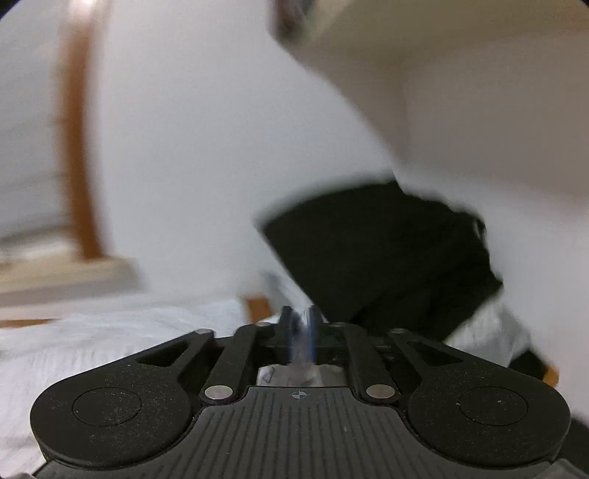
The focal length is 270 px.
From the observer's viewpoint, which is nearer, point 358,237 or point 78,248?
point 358,237

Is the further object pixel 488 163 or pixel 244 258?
pixel 244 258

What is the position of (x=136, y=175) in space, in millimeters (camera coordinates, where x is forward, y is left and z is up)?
(400, 285, 124)

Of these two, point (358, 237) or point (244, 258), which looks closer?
point (358, 237)

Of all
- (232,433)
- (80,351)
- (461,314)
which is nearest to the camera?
(232,433)

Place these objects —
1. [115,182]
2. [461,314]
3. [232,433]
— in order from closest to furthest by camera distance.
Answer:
[232,433] → [461,314] → [115,182]

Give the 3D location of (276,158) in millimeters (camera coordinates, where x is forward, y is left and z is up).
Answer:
(454, 44, 151)

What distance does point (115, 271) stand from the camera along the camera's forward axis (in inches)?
17.33

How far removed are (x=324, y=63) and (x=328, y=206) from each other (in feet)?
0.877

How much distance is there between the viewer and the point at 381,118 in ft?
1.547

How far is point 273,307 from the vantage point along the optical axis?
0.438 meters

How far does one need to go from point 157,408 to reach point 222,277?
46.3 centimetres

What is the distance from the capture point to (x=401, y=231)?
12.58 inches

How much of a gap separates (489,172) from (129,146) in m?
0.603

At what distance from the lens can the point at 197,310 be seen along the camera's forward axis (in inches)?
16.86

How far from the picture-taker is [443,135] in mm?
447

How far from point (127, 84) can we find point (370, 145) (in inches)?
18.15

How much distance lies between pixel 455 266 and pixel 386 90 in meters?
0.377

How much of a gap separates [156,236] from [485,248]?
20.06 inches

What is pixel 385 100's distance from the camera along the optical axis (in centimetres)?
46.1

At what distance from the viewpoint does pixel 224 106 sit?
0.404 metres

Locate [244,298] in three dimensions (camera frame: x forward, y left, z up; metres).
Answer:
(0.465, 0.100, -0.089)

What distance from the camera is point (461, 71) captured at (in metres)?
0.350
